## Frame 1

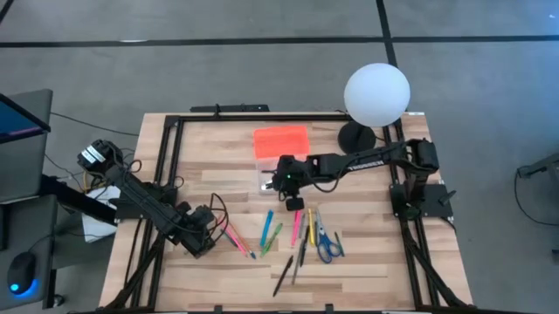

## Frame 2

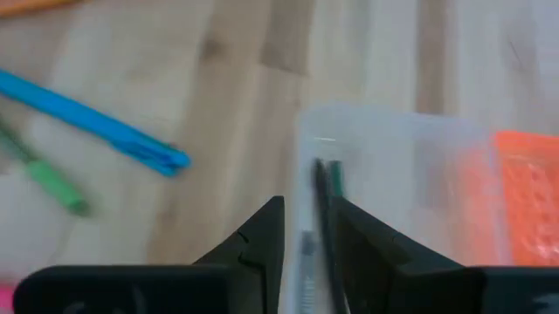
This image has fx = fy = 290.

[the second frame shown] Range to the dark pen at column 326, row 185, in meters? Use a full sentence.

Along the camera's viewing axis, the dark pen at column 326, row 185 is 0.201 m out.

